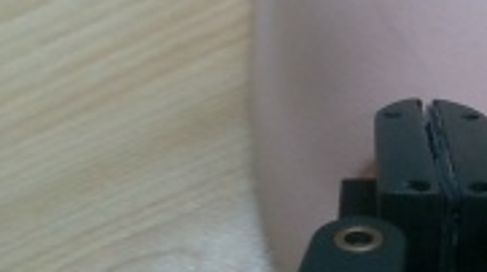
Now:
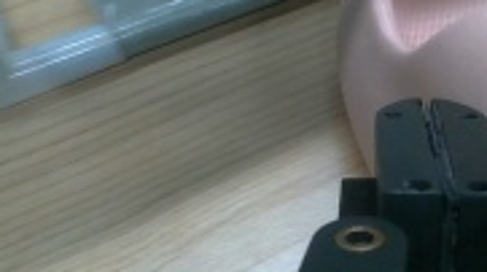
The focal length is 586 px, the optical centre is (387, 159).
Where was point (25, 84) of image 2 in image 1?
out of view
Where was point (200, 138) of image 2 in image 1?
out of view
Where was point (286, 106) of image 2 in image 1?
out of view
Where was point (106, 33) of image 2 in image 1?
out of view
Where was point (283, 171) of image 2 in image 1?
out of view
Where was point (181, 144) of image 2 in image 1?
out of view
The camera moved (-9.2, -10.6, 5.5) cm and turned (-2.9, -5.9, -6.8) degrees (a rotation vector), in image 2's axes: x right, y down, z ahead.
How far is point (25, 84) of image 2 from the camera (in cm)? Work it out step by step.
Same point in image 1: out of view, so can't triangulate
Depth by eye ≈ 14.3 cm
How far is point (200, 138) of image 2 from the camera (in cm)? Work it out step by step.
Same point in image 1: out of view, so can't triangulate
Depth by eye ≈ 14.7 cm
